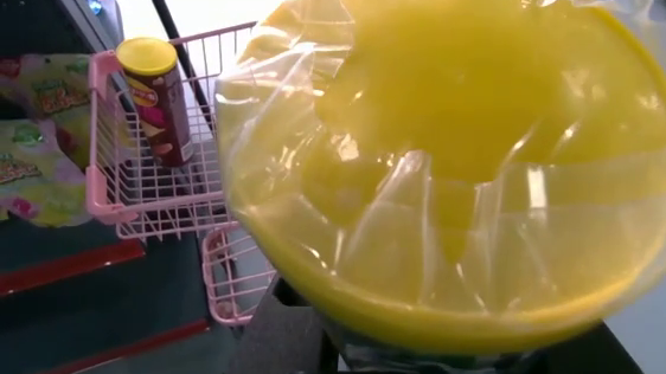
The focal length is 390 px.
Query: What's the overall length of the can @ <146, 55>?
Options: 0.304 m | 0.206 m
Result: 0.206 m
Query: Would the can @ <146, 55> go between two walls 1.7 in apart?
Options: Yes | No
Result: No
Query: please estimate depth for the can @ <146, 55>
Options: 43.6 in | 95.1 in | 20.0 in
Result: 20.0 in
